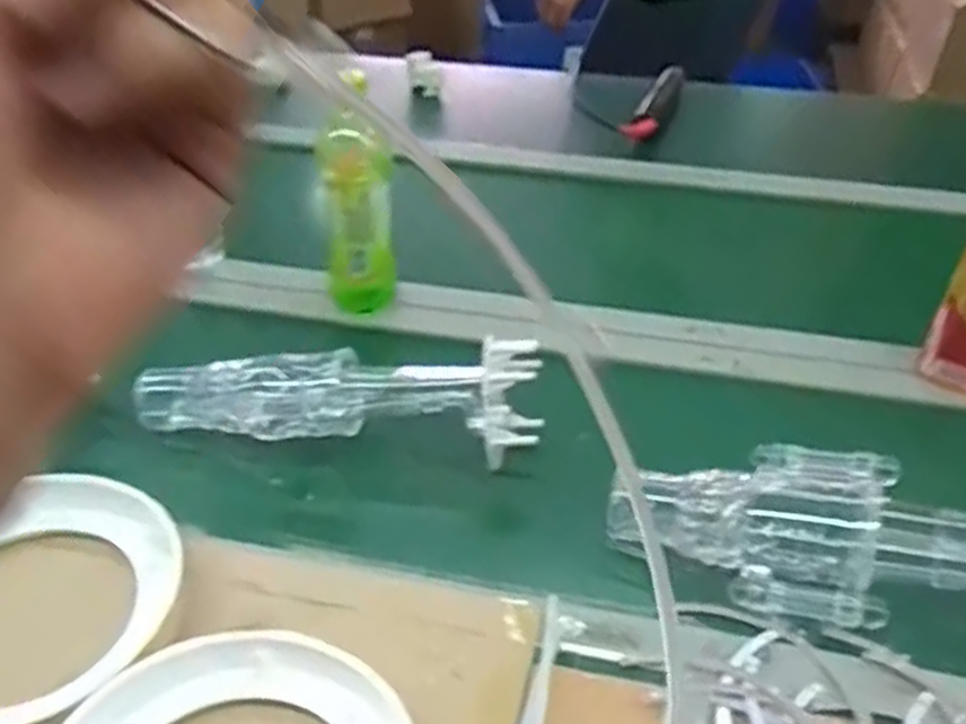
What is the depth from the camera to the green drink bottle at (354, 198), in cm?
81.5
